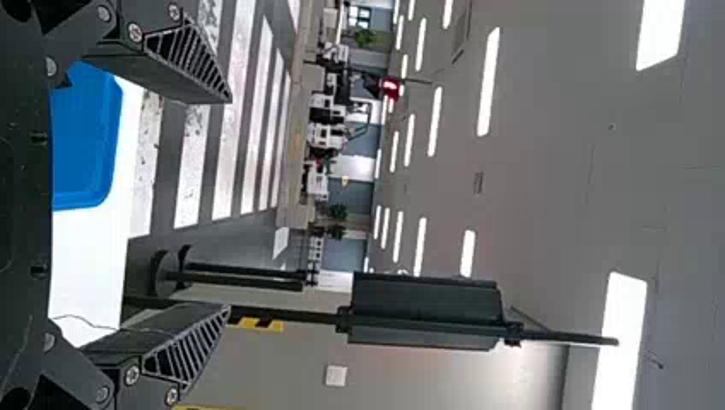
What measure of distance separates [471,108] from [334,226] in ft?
23.938

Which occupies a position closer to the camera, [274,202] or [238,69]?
[238,69]

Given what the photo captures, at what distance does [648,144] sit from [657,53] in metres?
0.501

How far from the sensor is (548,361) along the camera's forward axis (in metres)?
2.442

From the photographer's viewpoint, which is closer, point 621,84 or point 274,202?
point 621,84

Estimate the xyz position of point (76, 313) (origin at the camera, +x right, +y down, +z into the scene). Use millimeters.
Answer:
(-345, 133, 441)

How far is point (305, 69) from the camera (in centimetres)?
663.7

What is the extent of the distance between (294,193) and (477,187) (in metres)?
3.730

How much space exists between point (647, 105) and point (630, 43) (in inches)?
18.65

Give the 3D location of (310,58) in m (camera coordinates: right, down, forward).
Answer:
(-0.959, -2.637, 6.712)

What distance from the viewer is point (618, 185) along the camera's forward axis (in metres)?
2.188

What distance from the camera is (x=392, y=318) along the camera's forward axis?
163.3cm

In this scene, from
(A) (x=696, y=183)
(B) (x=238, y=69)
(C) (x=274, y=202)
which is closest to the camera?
(A) (x=696, y=183)

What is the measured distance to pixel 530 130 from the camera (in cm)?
332.3

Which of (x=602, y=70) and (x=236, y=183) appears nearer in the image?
(x=602, y=70)

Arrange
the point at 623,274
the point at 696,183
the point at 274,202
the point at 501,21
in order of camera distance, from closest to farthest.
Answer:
1. the point at 696,183
2. the point at 623,274
3. the point at 501,21
4. the point at 274,202

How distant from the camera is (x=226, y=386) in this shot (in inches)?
90.18

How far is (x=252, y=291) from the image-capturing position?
2.725 m

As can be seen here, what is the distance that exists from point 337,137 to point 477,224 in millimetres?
6406

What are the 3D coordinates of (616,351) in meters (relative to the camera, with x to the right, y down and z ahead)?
(1.408, 0.822, 2.036)

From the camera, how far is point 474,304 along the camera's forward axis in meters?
1.735

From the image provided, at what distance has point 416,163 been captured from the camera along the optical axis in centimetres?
800.8

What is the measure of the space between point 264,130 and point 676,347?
4.419m
